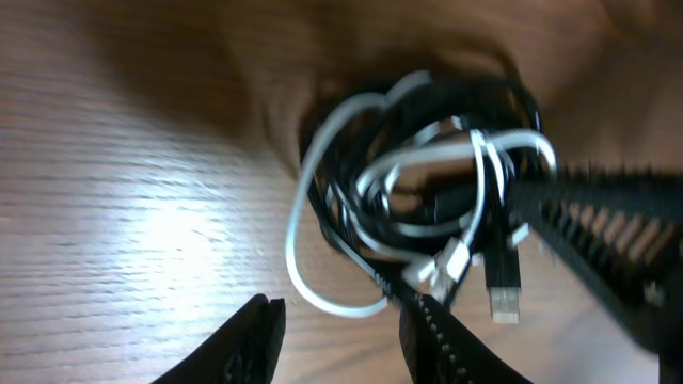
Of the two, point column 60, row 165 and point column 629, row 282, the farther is point column 629, row 282.
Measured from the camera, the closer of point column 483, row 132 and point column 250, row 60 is point column 250, row 60.
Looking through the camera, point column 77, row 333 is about 5 inches away.
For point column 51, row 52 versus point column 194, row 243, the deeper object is point column 194, row 243.
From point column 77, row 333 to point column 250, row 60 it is 5 inches.
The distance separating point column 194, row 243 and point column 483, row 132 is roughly 5 inches.
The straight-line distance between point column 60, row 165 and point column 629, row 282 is 8 inches.
